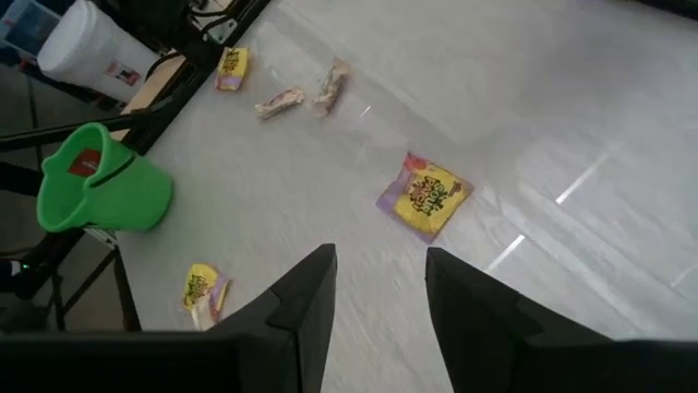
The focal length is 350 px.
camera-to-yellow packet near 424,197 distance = 377 mm.
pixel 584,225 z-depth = 305 mm.
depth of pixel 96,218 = 493 mm.
